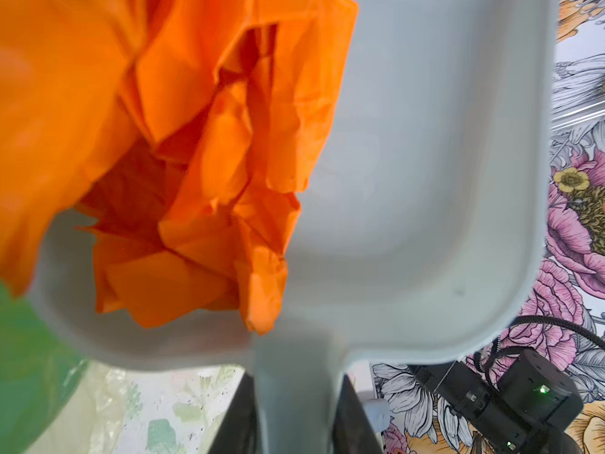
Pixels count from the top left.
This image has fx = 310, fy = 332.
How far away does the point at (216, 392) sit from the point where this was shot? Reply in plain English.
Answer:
The camera sees the point at (216, 392) at a depth of 44.0 cm.
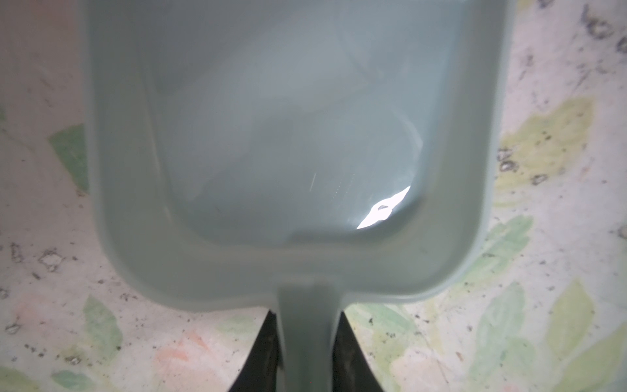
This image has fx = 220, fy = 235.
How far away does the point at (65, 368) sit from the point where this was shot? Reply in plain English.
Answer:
The camera sees the point at (65, 368) at a depth of 11.9 cm.
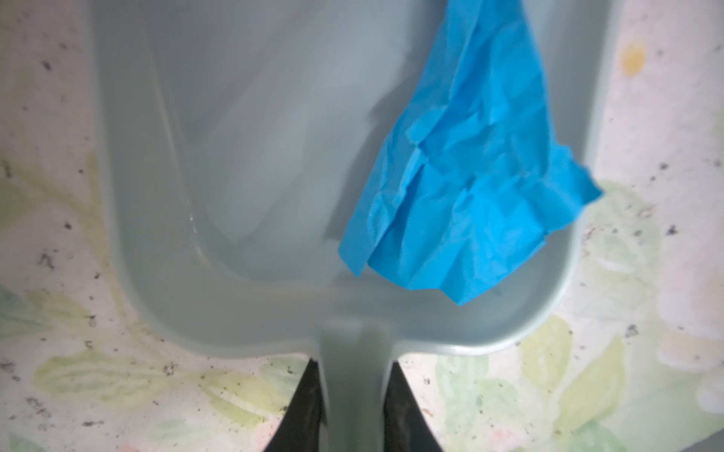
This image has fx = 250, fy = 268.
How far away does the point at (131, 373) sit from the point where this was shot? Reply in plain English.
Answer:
The camera sees the point at (131, 373) at a depth of 10.7 cm.
